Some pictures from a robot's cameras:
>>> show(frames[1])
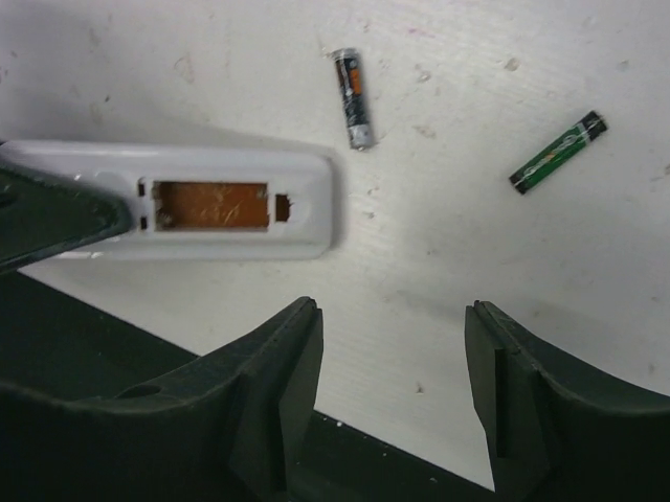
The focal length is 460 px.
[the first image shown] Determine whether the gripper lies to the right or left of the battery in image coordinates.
left
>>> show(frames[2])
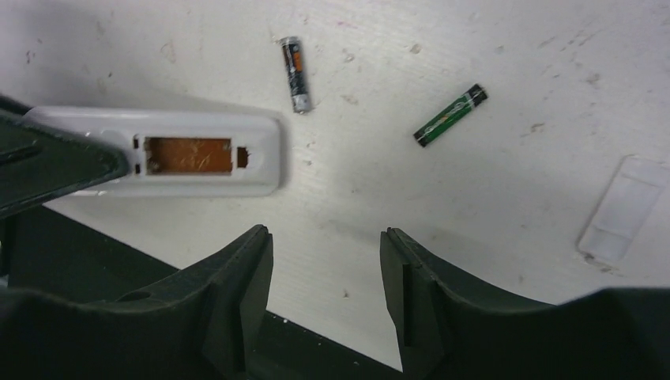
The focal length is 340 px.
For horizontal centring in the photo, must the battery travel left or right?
left
